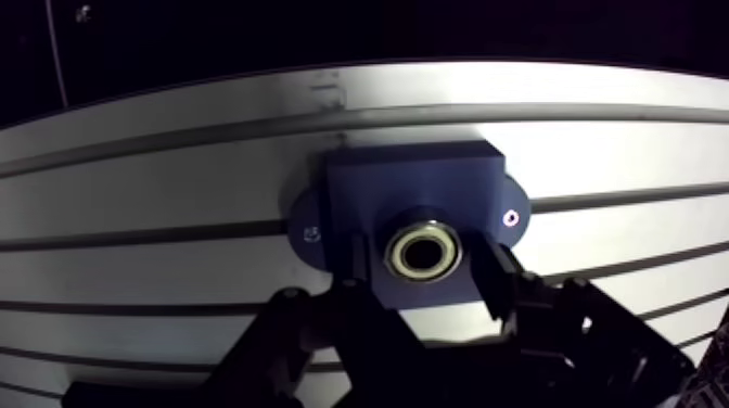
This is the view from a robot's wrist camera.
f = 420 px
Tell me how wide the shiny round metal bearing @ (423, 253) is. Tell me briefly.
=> I'd say 1.3 inches.
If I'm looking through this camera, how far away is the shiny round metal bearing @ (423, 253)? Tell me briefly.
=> Somewhere near 7.0 inches.
